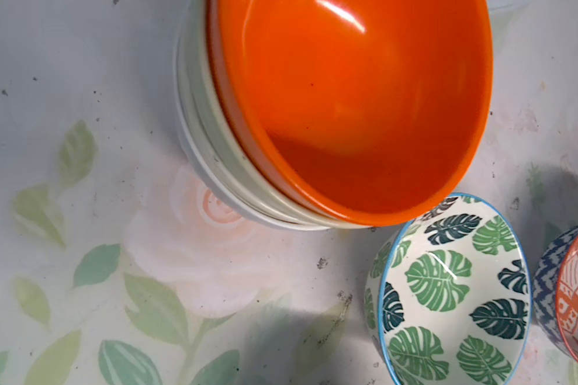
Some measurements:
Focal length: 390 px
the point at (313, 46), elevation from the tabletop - 2.8in
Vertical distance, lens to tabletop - 8.9in
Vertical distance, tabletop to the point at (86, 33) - 0.0in
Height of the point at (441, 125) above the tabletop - 4.1in
